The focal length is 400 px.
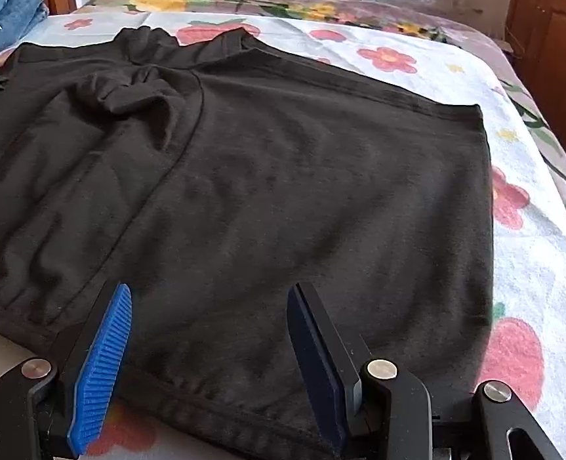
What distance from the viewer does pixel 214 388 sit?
5.23 inches

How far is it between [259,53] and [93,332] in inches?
10.45

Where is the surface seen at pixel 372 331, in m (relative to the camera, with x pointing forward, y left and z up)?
(0.154, -0.036, -0.039)

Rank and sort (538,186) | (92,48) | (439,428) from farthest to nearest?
(92,48)
(538,186)
(439,428)

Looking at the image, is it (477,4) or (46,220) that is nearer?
(46,220)

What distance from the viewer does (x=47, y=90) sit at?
0.855ft

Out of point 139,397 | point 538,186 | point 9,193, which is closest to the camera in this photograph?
point 139,397

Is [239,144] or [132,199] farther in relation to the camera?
[239,144]

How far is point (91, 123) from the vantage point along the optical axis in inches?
8.88

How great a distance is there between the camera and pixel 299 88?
0.910 ft

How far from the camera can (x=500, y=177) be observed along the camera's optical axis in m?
0.238

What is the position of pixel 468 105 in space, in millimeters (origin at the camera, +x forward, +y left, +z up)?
(275, -143, 88)

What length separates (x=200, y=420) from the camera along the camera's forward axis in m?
0.125

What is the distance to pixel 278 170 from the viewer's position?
0.213m

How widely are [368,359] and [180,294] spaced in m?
0.093

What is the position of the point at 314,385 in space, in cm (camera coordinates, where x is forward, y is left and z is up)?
(9.1, -0.8, -3.6)

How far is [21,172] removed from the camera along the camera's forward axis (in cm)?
19.6

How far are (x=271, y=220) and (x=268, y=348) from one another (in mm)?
64

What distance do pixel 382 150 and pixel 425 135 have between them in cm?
4.2

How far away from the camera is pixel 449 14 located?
172.8 cm

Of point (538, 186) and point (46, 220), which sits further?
point (538, 186)

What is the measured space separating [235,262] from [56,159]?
0.407ft

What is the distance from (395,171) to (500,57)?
122.6 cm
